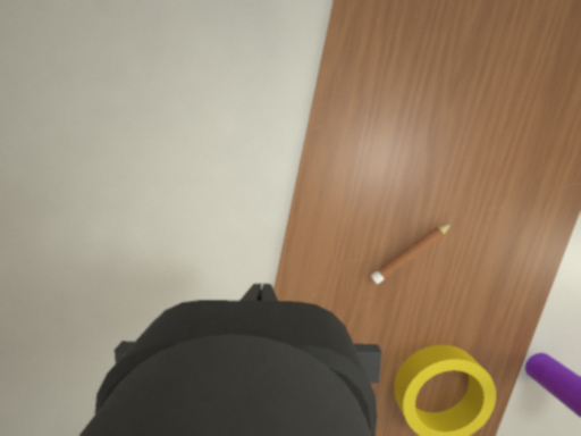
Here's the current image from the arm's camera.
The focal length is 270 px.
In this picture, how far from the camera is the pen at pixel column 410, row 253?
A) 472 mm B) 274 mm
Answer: B)
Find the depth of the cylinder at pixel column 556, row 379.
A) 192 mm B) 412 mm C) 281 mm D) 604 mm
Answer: C)
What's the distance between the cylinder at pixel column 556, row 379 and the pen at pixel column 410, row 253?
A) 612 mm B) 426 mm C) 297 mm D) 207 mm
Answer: D)
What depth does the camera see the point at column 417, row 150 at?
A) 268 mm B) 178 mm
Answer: A)
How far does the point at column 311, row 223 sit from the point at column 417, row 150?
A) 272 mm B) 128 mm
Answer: B)
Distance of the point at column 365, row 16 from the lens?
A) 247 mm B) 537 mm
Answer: A)
